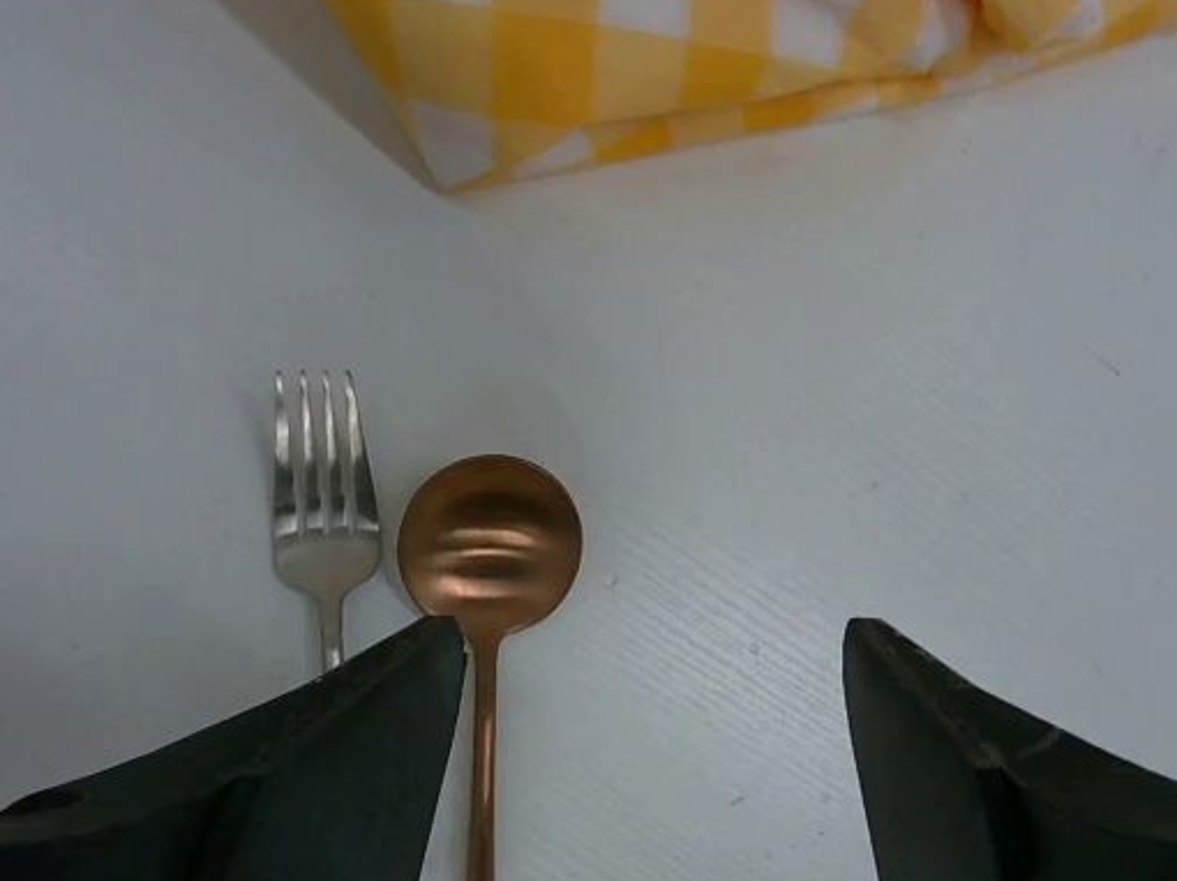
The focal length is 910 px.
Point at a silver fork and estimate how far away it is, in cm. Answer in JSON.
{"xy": [321, 492], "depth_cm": 23.9}
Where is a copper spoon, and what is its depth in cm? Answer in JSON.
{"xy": [490, 538], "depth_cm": 23.5}
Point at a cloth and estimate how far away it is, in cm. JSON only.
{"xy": [718, 51], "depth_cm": 24.7}
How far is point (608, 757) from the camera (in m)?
0.258
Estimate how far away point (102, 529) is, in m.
0.225
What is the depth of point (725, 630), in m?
0.273
